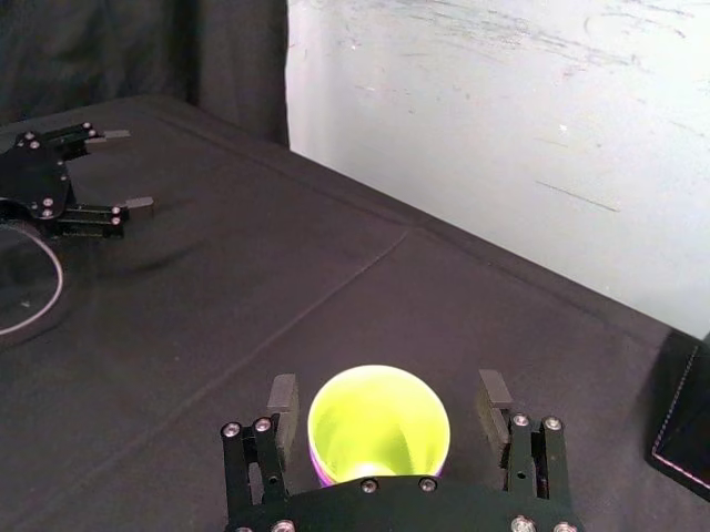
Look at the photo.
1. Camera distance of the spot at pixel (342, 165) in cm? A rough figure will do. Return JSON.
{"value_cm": 95}
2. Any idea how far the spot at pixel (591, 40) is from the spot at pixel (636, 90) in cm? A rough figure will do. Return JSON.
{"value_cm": 8}
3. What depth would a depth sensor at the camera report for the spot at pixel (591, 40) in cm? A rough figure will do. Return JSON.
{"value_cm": 53}
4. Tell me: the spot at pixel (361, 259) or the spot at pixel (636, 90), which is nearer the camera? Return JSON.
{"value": "spot at pixel (361, 259)"}
